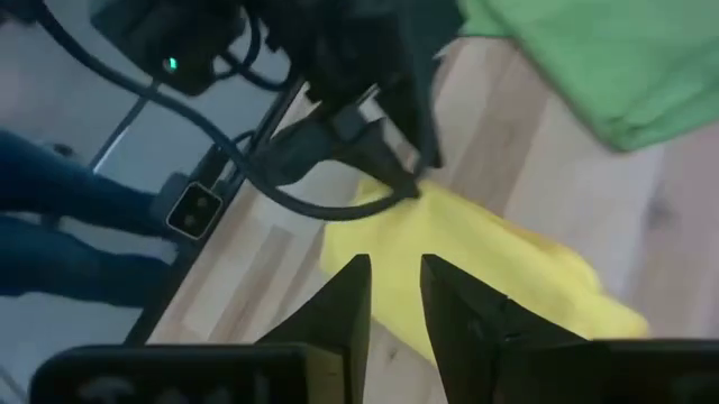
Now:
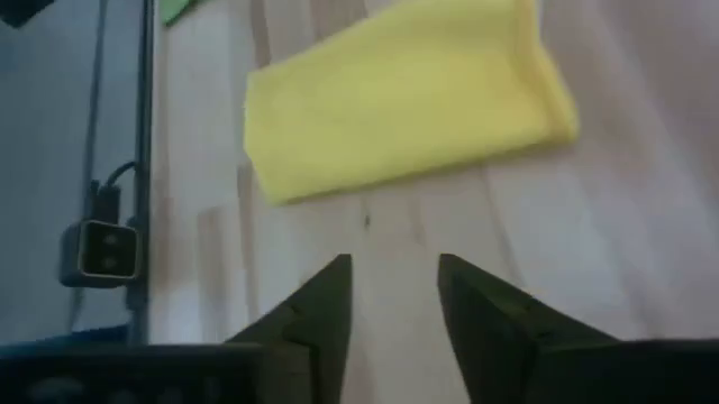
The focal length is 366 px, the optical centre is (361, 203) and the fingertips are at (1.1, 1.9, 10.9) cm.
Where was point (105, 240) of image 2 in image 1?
[197, 201]
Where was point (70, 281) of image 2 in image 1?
[154, 222]
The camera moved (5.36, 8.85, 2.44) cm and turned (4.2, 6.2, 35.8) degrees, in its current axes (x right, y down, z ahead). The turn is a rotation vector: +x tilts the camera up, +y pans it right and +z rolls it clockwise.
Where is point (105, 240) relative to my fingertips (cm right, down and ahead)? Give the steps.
Match in image 1: (197, 201)
Lens distortion: small
With the camera's turn undone = (197, 201) rotated by (-4.2, -6.2, -35.8) degrees = (188, 342)
Shift in y = 342 - 240 = 102 px
Pixels from centre = 342 - 203 = 139 px
Depth = (focal length × move down - pixels from centre × move ahead) / shift = (366 × 8.85 - 139 × 2.44) / 102 = (3239.1 - 339.16) / 102 = 2899.94 / 102 = 28.4 cm
Right of the camera ≈ -20.1 cm
Down from the camera ≈ 2.9 cm
Offset = (right, down, depth) - fingertips = (-20.1, 2.9, 28.4) - (1.1, 1.9, 10.9) = (-21.2, 1.0, 17.5) cm
Between the fingers? no
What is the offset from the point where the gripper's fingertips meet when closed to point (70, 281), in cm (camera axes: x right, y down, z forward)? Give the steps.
Match in image 1: (154, 222)
Lens distortion: small
With the camera's turn undone = (154, 222) rotated by (-4.2, -6.2, -35.8) degrees = (161, 390)
Shift in y = 390 - 281 = 109 px
Pixels from centre = 390 - 203 = 187 px
Depth = (focal length × move down - pixels from centre × move ahead) / shift = (366 × 8.85 - 187 × 2.44) / 109 = (3239.1 - 456.28) / 109 = 2782.82 / 109 = 25.5 cm
Right of the camera ≈ -20.6 cm
Down from the camera ≈ 5.5 cm
Offset = (right, down, depth) - fingertips = (-20.6, 5.5, 25.5) - (1.1, 1.9, 10.9) = (-21.7, 3.6, 14.6) cm
Between the fingers? no
